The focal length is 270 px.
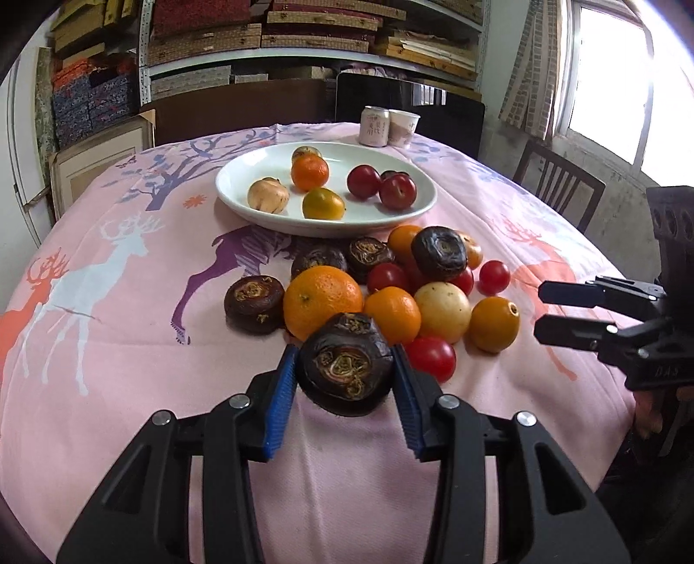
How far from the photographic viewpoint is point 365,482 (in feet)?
0.332

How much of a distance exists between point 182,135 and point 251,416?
1320mm

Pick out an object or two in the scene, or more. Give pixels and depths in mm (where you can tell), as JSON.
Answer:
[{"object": "pale yellow round fruit", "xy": [442, 310], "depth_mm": 154}, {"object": "paper cup", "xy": [403, 128], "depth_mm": 512}, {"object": "pink deer-print cloth", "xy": [108, 313]}, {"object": "big orange", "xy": [322, 300], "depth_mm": 139}, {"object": "red tomato", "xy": [431, 357], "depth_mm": 135}, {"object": "white plate", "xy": [243, 173], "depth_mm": 302}]

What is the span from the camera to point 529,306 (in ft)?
0.641

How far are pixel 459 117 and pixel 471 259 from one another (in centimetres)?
152.1

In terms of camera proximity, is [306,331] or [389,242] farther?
[389,242]

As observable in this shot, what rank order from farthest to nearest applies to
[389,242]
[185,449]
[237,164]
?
[237,164] > [389,242] > [185,449]

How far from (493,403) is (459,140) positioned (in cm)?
164.5

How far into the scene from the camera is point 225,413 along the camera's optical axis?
0.230ft

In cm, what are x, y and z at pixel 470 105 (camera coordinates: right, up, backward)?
(76.7, 108.4, -119.6)

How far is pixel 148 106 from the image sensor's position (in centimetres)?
75.5

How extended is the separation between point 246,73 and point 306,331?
141.6cm

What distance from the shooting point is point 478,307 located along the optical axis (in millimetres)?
163

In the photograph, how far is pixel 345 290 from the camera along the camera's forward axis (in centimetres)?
14.4

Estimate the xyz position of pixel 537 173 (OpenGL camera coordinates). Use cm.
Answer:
(112.5, 64.9, -114.3)

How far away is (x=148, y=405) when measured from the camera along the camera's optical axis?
11.1 centimetres

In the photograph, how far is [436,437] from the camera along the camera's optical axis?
0.218ft

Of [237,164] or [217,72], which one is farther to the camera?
[217,72]
